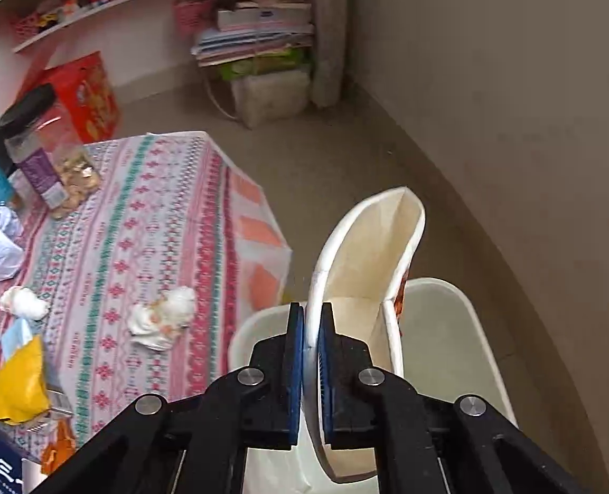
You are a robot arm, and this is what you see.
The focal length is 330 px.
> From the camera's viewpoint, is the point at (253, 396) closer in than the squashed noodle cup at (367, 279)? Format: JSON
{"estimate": true}
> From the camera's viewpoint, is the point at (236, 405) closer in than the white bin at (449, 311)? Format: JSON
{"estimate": true}
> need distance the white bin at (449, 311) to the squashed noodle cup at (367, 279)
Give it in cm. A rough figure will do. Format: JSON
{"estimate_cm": 19}
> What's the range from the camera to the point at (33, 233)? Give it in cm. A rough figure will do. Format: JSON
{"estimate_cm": 35}
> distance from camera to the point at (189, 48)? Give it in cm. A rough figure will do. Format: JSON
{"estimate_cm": 100}
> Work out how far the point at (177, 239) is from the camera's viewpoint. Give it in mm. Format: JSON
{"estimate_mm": 331}
